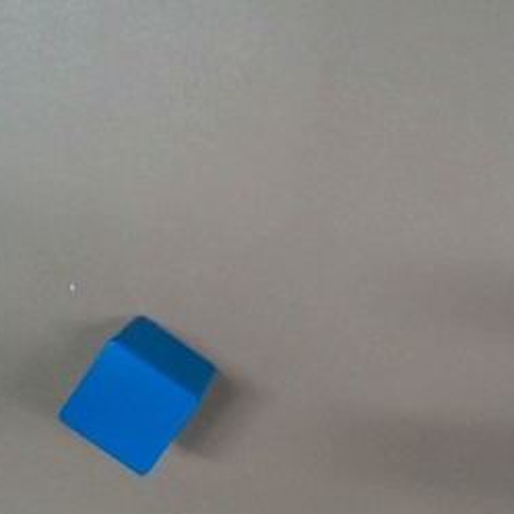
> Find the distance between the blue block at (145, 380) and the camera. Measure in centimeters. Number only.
36.6
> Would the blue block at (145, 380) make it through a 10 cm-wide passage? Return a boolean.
true
